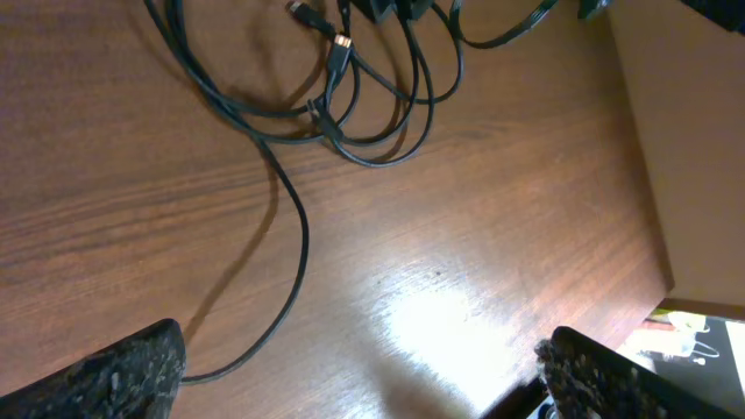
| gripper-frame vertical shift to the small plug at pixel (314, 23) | 0.074 m up |
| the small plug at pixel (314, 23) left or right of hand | left |
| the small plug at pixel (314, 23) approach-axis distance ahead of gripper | 0.322 m |
